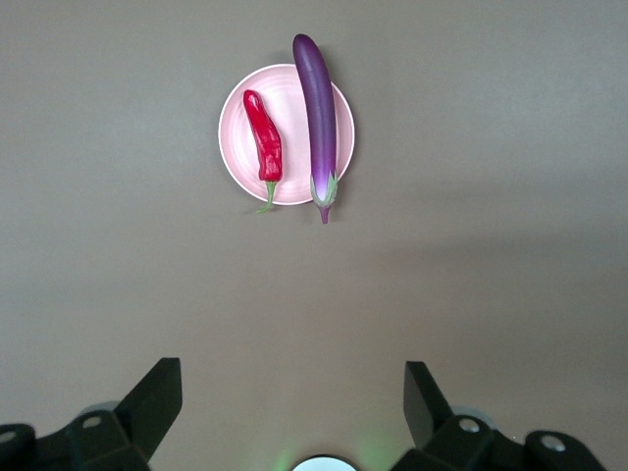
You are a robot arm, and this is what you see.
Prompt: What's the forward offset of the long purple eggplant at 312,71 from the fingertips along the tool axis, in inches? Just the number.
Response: 14

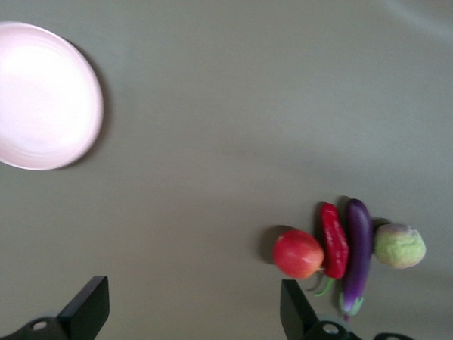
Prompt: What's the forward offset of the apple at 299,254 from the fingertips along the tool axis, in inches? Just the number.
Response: 11

